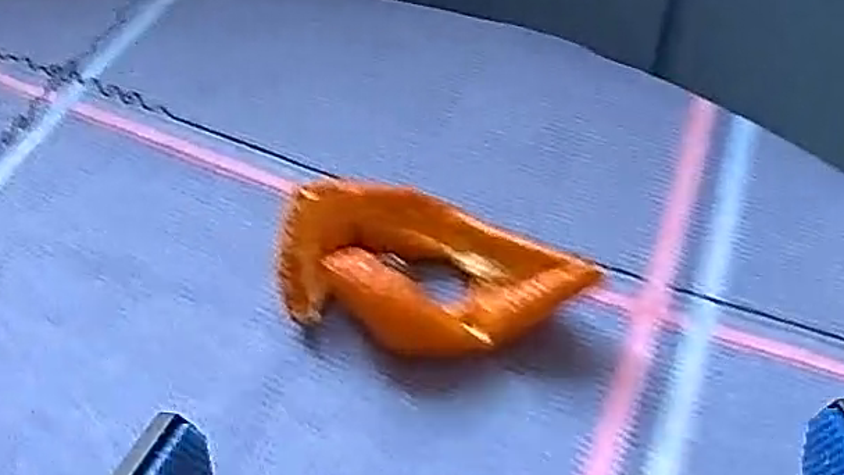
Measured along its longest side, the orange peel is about 5.6 centimeters.
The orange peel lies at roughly 17.3 centimeters from the camera.
